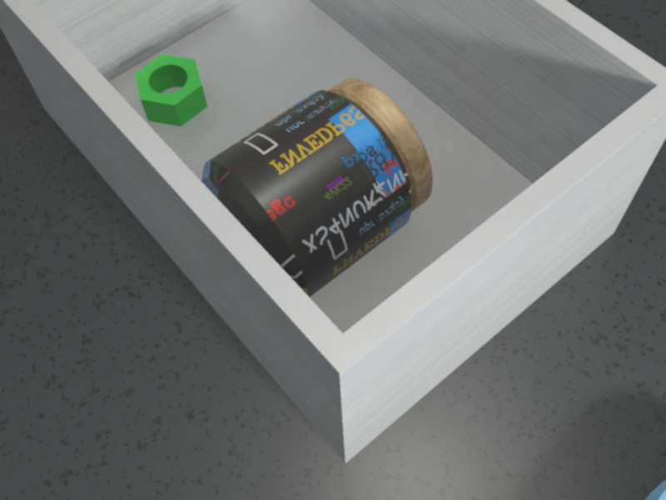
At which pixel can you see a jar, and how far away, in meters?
[325, 180], 0.353 meters

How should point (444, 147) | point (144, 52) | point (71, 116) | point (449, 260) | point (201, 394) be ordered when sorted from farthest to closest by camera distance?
point (144, 52) → point (444, 147) → point (71, 116) → point (201, 394) → point (449, 260)

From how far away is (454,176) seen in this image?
45.0 cm

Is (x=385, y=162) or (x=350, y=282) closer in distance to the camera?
(x=385, y=162)

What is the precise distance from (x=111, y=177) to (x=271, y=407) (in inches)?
6.29

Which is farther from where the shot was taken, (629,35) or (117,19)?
(629,35)

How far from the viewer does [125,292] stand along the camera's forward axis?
420 mm

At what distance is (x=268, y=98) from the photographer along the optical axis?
0.485 m

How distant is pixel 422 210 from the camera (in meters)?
0.438

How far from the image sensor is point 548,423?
37.6 centimetres

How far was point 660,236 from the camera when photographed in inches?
16.85

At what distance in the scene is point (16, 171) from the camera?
0.466 metres

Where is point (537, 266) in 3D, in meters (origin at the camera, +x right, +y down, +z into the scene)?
(0.097, 0.008, 0.358)

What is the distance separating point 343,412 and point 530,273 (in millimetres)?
119

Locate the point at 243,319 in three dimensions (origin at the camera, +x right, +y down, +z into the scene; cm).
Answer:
(-4.2, 3.3, 35.9)

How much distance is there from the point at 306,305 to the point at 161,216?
0.123 meters

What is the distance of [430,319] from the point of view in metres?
0.297

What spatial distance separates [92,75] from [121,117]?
3.0 centimetres
